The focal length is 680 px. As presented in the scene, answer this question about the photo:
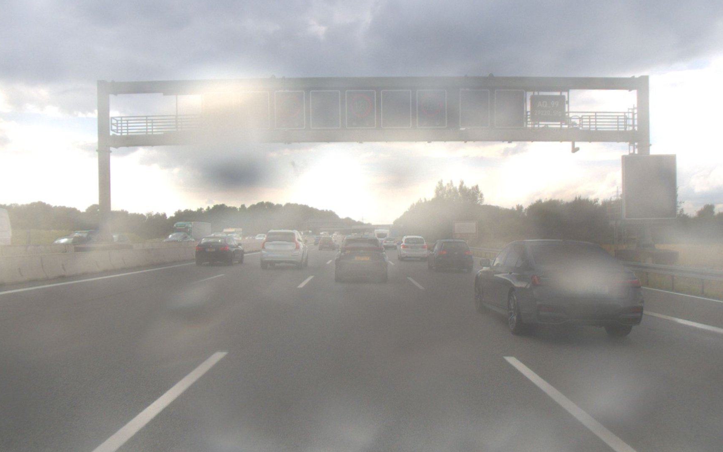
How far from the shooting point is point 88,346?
31.2 feet

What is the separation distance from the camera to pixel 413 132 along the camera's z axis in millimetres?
33647

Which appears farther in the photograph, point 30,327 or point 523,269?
point 30,327

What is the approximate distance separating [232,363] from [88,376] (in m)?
1.67

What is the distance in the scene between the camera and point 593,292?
9323mm

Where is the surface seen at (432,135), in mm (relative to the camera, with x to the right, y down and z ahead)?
(3512, -4283, 33542)

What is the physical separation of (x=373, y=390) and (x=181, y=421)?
1966 mm

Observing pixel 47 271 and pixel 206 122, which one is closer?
pixel 47 271

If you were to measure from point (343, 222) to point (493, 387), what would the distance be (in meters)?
14.7

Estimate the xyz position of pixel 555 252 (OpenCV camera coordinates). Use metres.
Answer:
(2.68, 0.35, 9.35)

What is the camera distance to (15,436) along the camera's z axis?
532 centimetres

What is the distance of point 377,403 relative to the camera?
6.40 m

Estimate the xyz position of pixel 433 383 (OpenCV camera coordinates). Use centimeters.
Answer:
(77, 161, 724)

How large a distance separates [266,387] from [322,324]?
5096 millimetres

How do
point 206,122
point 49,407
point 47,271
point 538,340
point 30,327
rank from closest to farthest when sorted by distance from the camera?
point 49,407 → point 538,340 → point 30,327 → point 47,271 → point 206,122

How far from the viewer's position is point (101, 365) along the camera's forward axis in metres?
8.26

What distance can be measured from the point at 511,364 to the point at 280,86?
88.4 feet

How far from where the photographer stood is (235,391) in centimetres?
686

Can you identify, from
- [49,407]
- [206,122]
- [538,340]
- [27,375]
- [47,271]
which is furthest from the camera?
[206,122]

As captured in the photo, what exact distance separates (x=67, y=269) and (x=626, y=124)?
27233mm

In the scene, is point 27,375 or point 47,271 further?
point 47,271

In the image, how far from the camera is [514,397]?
6732 millimetres

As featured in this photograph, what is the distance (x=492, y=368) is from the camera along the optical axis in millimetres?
8286
